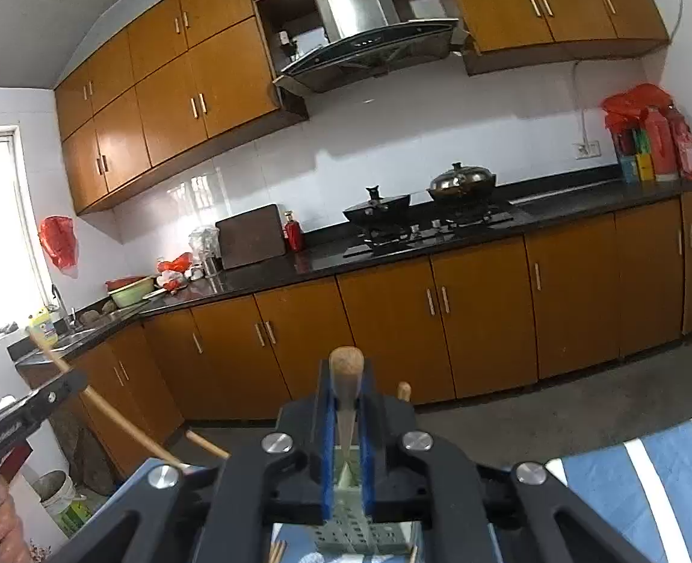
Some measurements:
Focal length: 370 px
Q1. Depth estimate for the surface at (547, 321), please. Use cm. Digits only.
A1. 135

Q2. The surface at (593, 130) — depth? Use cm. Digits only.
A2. 154

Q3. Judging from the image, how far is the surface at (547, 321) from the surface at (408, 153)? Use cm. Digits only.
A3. 107

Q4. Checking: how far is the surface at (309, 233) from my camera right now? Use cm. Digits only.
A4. 204

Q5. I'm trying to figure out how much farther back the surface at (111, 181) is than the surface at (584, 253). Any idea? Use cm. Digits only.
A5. 60

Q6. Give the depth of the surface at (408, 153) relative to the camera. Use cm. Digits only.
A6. 182

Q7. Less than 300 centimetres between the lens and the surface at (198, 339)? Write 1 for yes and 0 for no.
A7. 1

